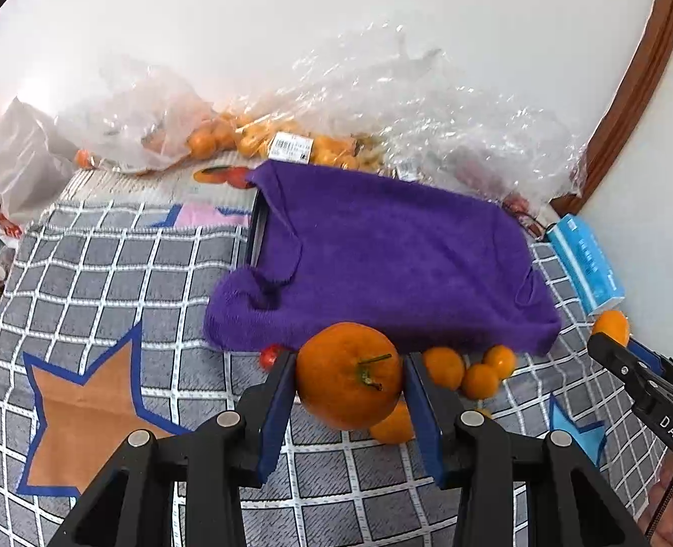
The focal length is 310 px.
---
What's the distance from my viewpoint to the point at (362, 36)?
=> About 11.1 in.
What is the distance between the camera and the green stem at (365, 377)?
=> About 3.6 in.
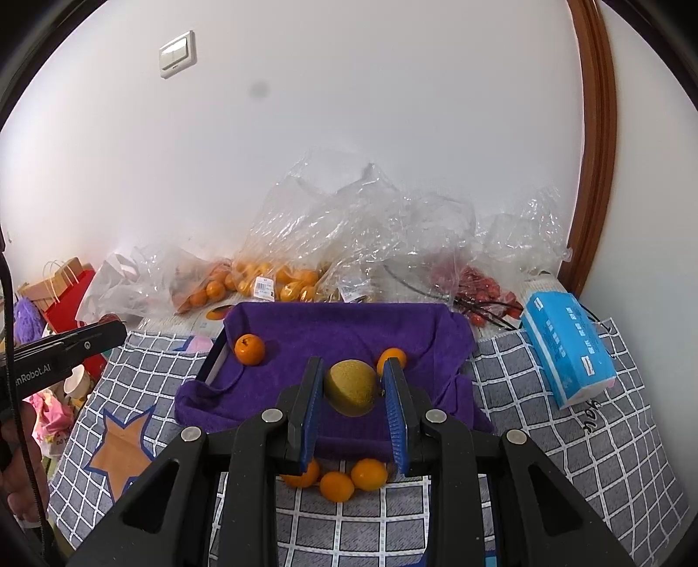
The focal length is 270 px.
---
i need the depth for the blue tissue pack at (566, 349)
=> About 9.4 in.
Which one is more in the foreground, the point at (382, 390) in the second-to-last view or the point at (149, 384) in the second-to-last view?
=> The point at (382, 390) in the second-to-last view.
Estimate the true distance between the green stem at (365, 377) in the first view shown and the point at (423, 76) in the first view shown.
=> About 16.8 in.
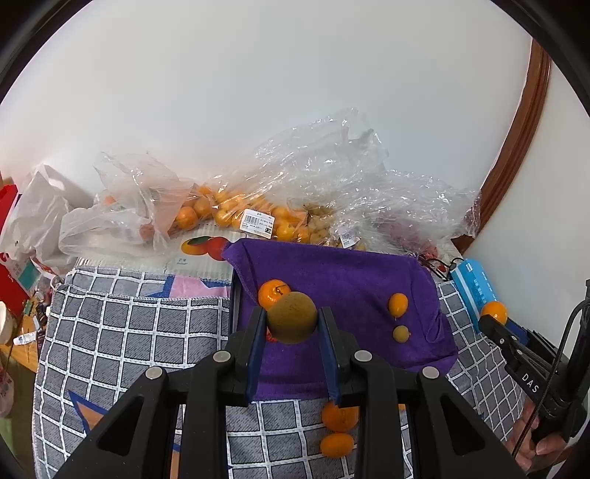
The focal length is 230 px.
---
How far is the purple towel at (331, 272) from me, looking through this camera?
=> About 14.0 in.
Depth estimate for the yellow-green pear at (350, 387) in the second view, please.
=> About 4.1 in.
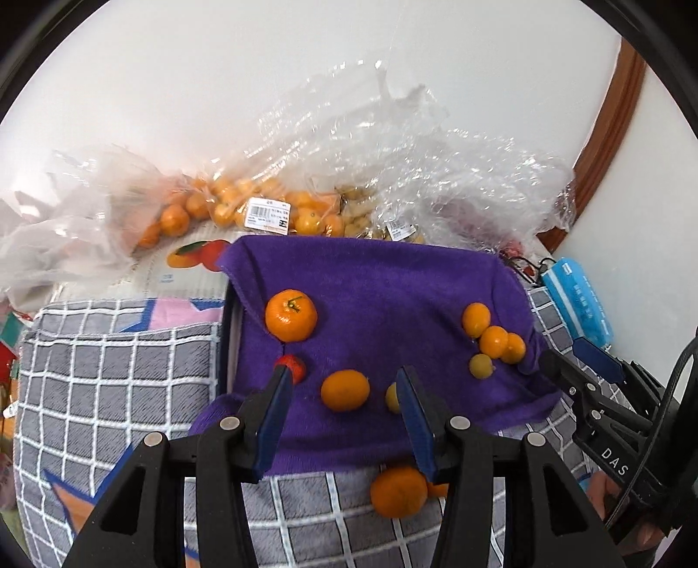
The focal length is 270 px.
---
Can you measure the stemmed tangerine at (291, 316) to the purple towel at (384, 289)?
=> About 4.6 in.
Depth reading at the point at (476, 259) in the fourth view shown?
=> About 12.2 in.
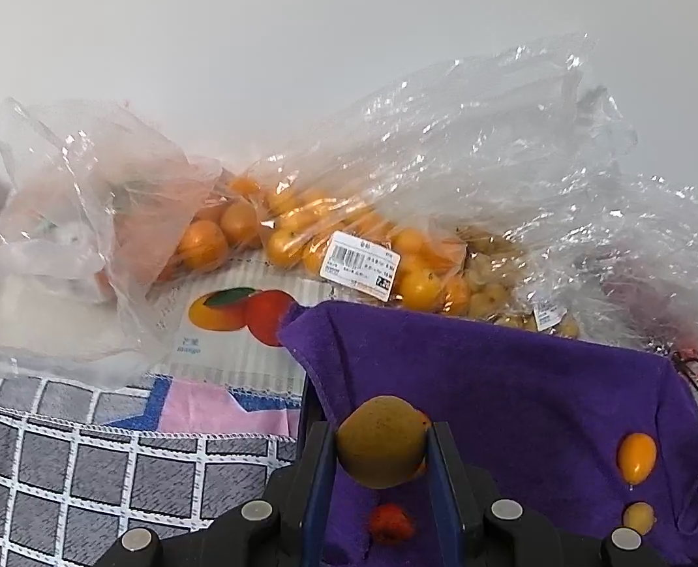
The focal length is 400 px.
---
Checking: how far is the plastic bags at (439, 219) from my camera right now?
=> About 12.1 in.
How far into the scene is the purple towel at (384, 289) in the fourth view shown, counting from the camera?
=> About 11.1 in.
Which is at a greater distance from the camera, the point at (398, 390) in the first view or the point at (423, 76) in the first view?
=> The point at (423, 76) in the first view.
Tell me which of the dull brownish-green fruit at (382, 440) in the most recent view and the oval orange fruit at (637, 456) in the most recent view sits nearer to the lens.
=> The dull brownish-green fruit.
